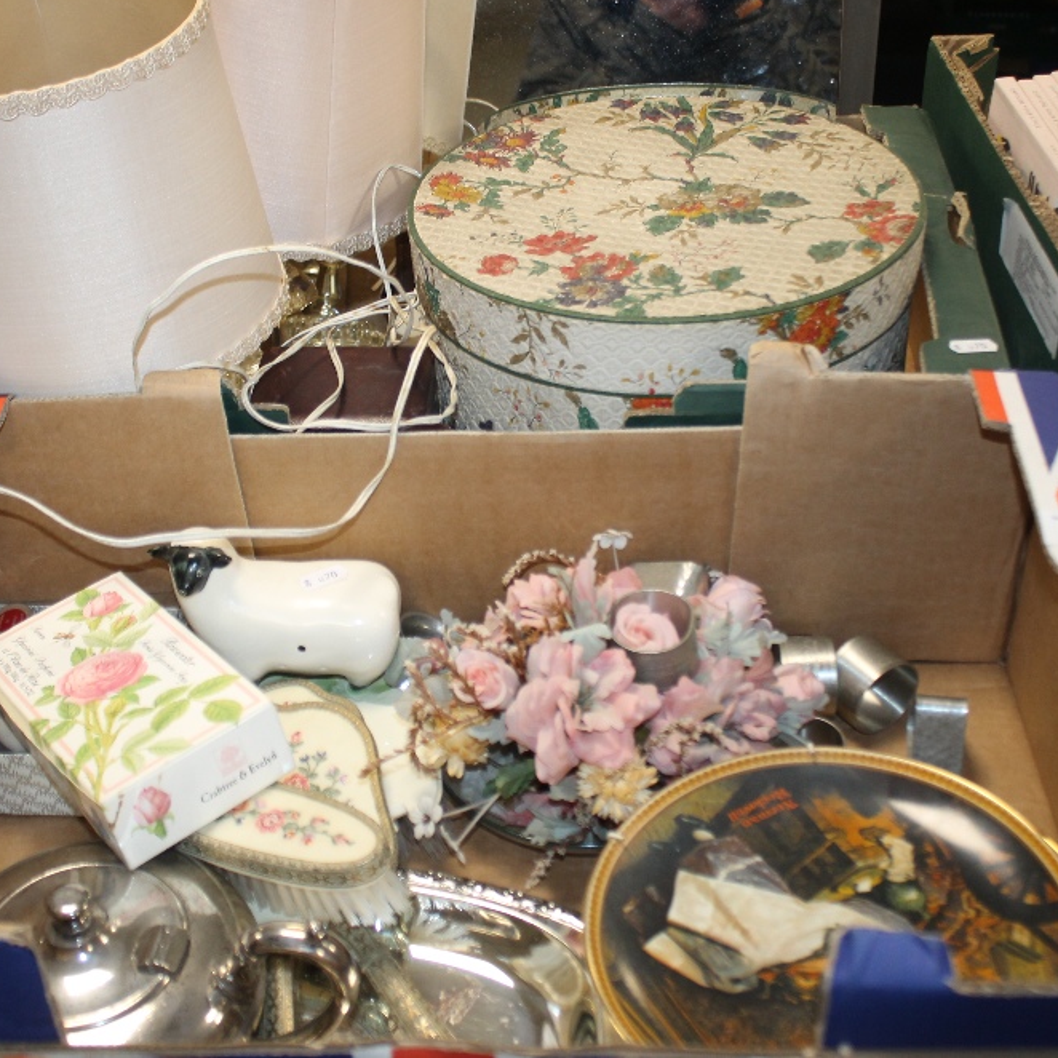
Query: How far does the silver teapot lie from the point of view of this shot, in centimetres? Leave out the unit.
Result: 89.0
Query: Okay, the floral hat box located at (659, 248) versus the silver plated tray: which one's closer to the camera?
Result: silver plated tray
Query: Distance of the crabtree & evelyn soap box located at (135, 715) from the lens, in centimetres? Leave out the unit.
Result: 93.9
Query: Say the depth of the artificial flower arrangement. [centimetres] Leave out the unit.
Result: 92.8
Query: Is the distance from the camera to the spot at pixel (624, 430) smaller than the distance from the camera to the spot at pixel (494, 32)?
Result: Yes.
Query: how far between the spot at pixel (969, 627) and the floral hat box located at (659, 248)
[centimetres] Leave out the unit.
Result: 28.4
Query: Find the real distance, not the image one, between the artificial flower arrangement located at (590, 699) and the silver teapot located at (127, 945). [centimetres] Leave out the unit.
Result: 25.2
